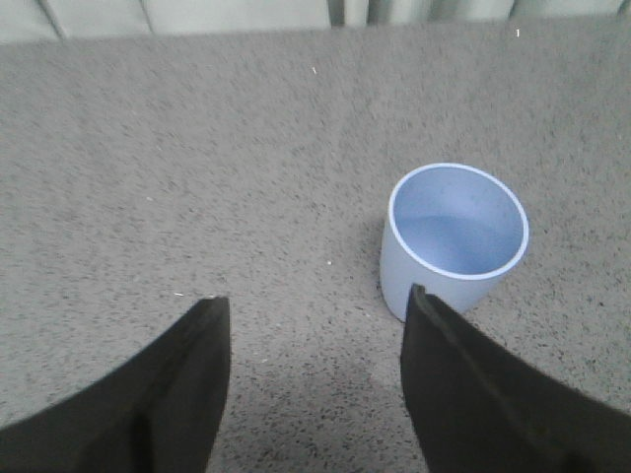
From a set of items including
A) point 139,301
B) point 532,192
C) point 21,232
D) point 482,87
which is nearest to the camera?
point 139,301

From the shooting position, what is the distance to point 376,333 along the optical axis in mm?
342

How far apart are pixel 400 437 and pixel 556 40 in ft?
1.517

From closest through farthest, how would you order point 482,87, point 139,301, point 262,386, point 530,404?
1. point 530,404
2. point 262,386
3. point 139,301
4. point 482,87

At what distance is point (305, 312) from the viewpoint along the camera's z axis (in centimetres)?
34.9

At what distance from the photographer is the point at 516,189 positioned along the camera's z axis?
0.420m

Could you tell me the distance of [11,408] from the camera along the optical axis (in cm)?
30.7

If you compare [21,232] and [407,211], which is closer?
[407,211]

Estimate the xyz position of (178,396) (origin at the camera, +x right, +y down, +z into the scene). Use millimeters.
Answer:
(-23, 31, 83)

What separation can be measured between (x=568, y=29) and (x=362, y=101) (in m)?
0.274

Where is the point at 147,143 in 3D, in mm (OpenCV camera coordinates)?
(-152, -64, 436)

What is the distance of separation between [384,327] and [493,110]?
256mm

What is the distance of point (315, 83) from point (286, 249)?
0.197 meters

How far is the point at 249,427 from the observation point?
306mm

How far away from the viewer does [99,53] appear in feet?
1.650

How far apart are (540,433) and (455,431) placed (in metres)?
0.026

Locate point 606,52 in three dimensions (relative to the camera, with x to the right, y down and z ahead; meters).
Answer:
(0.318, -0.177, 0.534)

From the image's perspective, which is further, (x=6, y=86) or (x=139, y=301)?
(x=6, y=86)

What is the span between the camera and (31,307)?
34.5 centimetres

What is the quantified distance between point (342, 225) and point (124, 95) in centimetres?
25.3

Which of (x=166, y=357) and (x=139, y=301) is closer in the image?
(x=166, y=357)

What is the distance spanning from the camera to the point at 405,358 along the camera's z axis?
0.379 ft

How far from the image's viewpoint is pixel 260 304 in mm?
352
